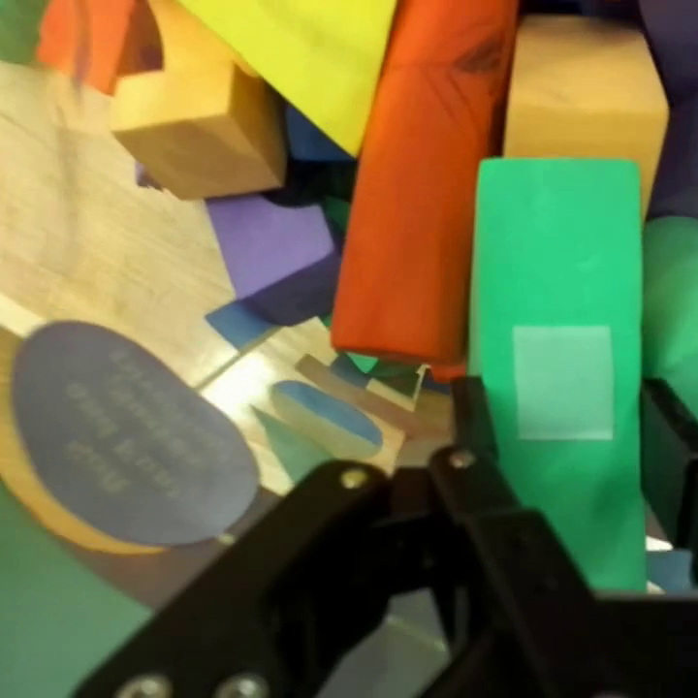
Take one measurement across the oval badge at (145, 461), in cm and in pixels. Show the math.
Actual size ≈ 5.6 cm
Endpoints: (16, 353), (226, 529)
Size in pixels = √((226 − 16)² + (529 − 353)²) = 274 px
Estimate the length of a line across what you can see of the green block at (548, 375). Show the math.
Actual size ≈ 3.9 cm
Endpoints: (468, 377), (641, 374)
Size in pixels = √((641 − 468)² + (377 − 374)²) = 173 px
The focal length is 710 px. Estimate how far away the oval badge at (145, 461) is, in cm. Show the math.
Distance from the camera = focal length × actual size / size in pixels = 710 × 5.6 / 274 = 14.5 cm
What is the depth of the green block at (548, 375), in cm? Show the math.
Distance from the camera = focal length × actual size / size in pixels = 710 × 3.9 / 173 = 16.0 cm
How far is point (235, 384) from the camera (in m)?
0.210
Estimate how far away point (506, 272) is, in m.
0.162
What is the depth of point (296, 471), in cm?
18.9
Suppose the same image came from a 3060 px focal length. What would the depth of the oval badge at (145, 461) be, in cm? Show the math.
Distance from the camera = focal length × actual size / size in pixels = 3060 × 5.6 / 274 = 62.5 cm
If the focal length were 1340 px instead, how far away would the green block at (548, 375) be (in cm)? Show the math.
Distance from the camera = focal length × actual size / size in pixels = 1340 × 3.9 / 173 = 30.2 cm
